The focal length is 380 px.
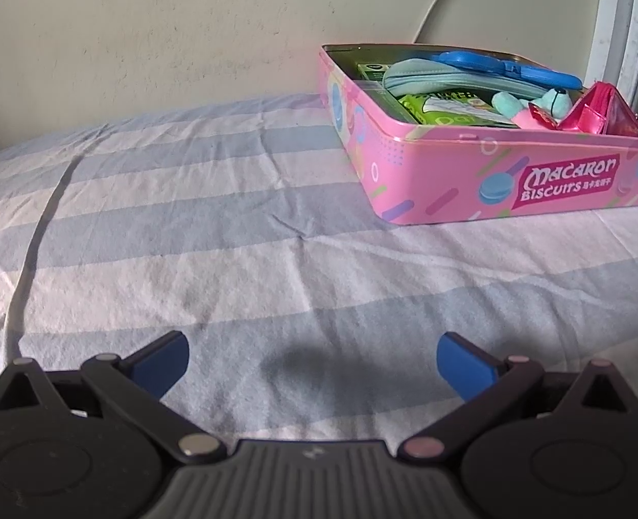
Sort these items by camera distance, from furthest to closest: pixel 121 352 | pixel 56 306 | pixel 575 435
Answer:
pixel 56 306, pixel 121 352, pixel 575 435

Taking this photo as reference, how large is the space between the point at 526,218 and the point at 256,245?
0.640 feet

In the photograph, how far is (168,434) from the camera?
6.1 centimetres

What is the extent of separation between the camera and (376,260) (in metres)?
0.223

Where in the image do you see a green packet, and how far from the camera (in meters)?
(445, 109), 0.286 meters

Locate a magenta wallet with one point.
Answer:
(600, 109)

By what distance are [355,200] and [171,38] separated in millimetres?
327

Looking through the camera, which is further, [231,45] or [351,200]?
[231,45]

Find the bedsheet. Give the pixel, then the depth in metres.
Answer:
(169,234), 0.245 metres

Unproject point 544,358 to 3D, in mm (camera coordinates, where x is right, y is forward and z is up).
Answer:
(117, 168, -52)

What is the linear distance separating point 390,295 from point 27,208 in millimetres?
325

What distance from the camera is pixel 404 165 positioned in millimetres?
217

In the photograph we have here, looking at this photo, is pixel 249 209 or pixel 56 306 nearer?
pixel 56 306

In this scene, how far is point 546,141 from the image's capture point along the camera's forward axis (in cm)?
21.2

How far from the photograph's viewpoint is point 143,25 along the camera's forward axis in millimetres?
361

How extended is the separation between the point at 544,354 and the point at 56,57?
579 millimetres

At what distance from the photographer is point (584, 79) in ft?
1.667

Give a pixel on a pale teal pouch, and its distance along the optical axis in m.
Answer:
(440, 81), 0.313 m

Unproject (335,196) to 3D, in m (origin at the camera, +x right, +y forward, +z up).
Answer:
(0.012, 0.273, 0.046)

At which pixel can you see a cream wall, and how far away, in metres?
(169, 45), 0.389 metres

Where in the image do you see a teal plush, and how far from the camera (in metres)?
[544,103], 0.292 metres

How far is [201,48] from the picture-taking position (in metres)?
0.402

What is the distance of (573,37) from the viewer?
0.451 m
